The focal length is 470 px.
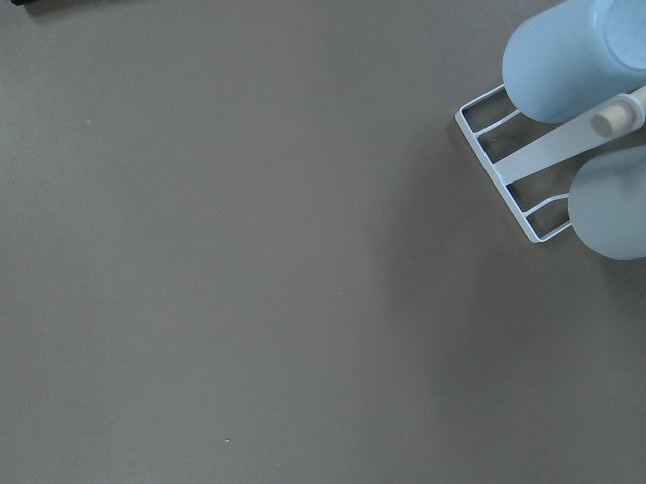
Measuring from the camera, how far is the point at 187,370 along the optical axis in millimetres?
388

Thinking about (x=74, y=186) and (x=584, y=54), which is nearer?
(x=584, y=54)

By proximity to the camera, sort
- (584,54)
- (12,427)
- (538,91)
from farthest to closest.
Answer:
(12,427), (538,91), (584,54)

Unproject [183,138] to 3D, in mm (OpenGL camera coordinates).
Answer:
(-119, 91, -400)

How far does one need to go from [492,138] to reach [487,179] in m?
0.036

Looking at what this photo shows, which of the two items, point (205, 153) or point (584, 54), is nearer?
point (584, 54)

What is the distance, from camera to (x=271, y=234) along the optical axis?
39.6 centimetres

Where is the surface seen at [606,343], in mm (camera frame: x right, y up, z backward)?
(239, -84, -396)

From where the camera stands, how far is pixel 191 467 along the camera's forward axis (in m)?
0.383

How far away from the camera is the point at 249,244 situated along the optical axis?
395 mm

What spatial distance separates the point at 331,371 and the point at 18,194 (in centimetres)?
30.2

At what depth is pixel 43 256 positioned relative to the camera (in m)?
0.391

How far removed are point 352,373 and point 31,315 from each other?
27.1 centimetres

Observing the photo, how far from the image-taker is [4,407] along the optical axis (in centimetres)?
38.3

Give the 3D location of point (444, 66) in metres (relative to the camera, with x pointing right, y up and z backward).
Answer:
(0.105, 0.156, -0.409)

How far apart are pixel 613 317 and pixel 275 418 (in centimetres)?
29.8

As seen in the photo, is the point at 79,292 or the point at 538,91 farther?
the point at 79,292

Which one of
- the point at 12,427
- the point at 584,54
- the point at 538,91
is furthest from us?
the point at 12,427

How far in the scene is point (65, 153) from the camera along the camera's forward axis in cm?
39.7

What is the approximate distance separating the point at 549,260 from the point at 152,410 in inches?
13.97

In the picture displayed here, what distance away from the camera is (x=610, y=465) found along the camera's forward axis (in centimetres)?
39.0

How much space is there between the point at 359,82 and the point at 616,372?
330 millimetres

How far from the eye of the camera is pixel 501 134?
405 mm
